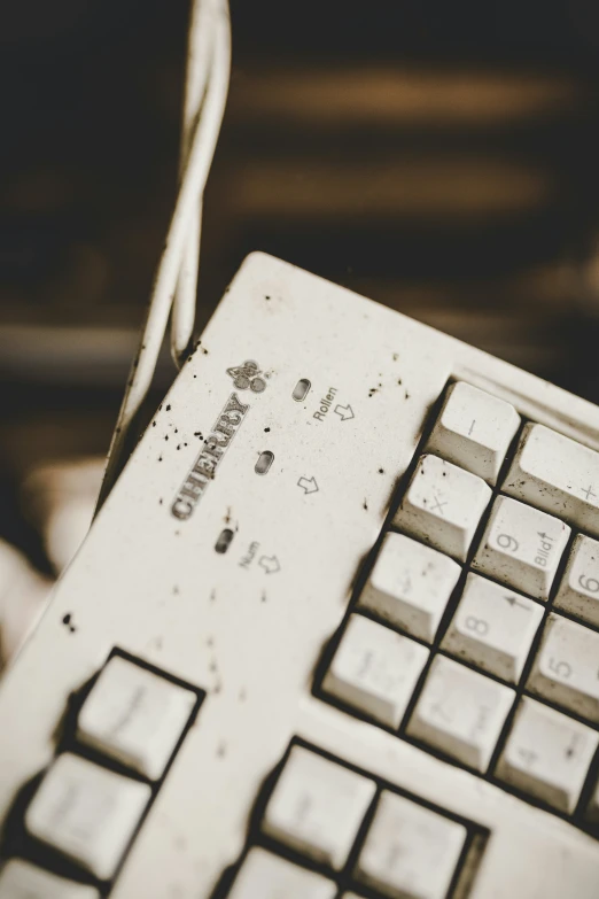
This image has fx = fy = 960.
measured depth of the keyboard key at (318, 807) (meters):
0.182
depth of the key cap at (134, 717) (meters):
0.184
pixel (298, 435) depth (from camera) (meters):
0.215
